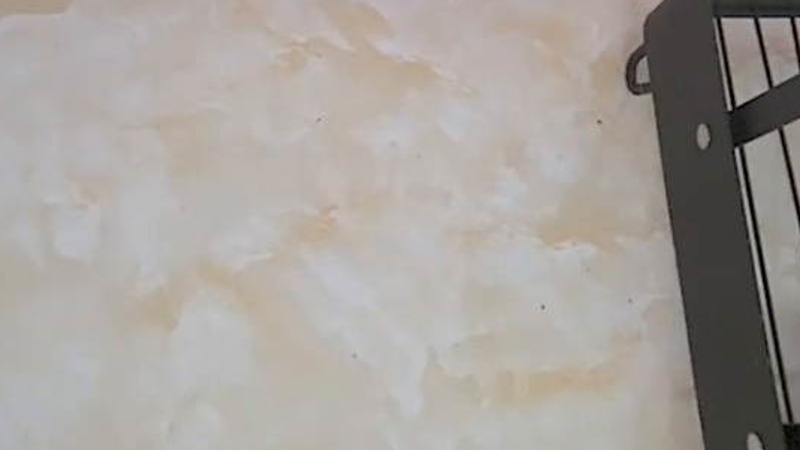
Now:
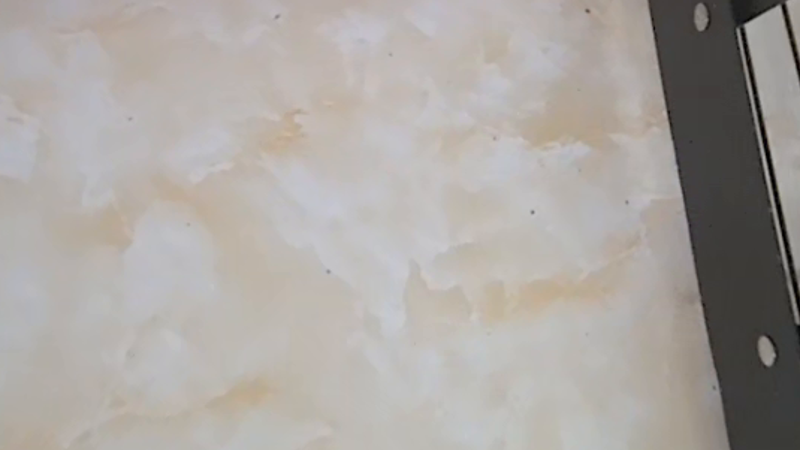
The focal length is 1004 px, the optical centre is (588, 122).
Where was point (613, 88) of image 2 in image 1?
[621, 194]
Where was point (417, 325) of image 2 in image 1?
[434, 409]
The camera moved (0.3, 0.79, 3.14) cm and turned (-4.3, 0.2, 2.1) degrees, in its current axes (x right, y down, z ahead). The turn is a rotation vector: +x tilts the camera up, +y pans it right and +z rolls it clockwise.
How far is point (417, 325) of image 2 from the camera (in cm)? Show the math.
Match in image 1: (434, 409)
Lens distortion: small, but non-square pixels can throw off triangulation
Depth ≈ 31.4 cm
